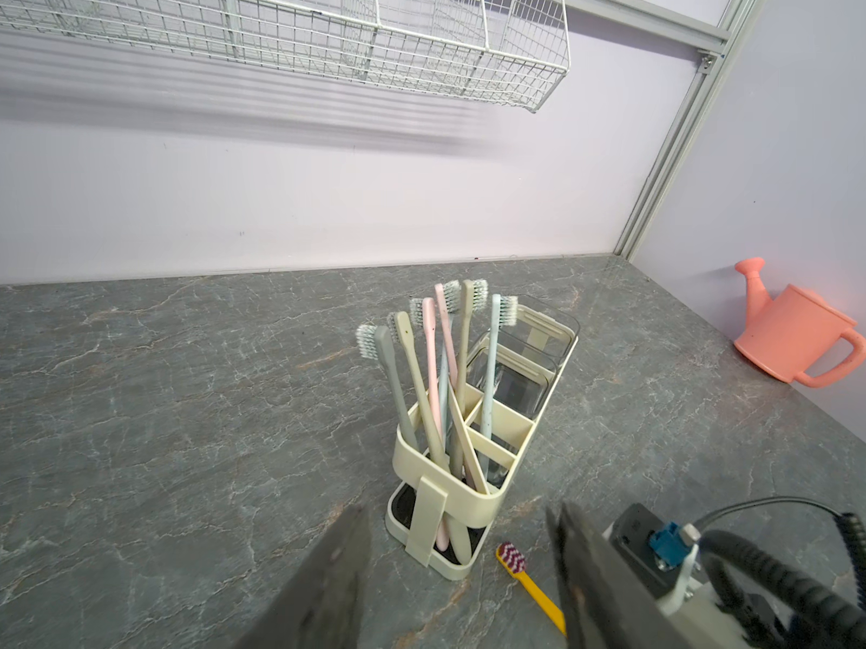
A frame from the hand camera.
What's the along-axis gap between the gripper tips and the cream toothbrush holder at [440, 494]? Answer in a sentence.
Depth-wise, along the approach, the cream toothbrush holder at [440, 494] lies in front of the fingers by 97mm.
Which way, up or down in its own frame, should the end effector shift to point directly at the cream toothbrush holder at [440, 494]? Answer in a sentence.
In the gripper's frame, pointing straight at the cream toothbrush holder at [440, 494] requires the gripper to move down.
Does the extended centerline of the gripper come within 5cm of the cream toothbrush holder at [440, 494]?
No.
